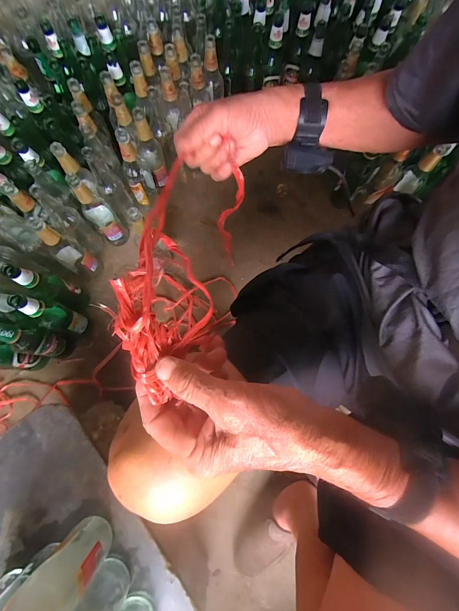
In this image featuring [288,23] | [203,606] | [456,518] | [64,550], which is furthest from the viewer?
[288,23]

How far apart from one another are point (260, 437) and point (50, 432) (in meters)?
0.48

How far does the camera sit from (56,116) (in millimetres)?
693

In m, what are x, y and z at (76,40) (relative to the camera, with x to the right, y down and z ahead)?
(-0.411, -0.712, 0.748)

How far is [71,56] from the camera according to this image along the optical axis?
724 millimetres

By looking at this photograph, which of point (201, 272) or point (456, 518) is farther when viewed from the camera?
point (201, 272)

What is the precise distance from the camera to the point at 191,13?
852 mm

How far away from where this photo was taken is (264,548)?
632mm

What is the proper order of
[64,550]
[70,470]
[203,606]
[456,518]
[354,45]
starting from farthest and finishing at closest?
1. [354,45]
2. [203,606]
3. [70,470]
4. [64,550]
5. [456,518]

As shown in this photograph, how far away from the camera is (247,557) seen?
62.6 cm

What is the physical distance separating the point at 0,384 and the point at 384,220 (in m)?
0.94

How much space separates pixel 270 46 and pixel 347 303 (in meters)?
0.89

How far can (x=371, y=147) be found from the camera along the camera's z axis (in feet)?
1.29

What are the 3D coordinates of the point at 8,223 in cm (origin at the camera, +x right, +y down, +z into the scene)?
(-48.0, -17.8, 60.5)

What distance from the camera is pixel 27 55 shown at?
32.89 inches

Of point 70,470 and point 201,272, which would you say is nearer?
point 70,470

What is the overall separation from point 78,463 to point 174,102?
0.88m

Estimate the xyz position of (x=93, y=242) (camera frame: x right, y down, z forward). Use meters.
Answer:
(-0.381, -0.179, 0.782)

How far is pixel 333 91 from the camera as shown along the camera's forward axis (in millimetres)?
351

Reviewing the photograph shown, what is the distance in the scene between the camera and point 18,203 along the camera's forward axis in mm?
642

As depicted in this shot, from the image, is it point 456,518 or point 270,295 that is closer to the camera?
point 456,518

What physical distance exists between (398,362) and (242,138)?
0.33 m

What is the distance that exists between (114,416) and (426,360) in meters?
0.64
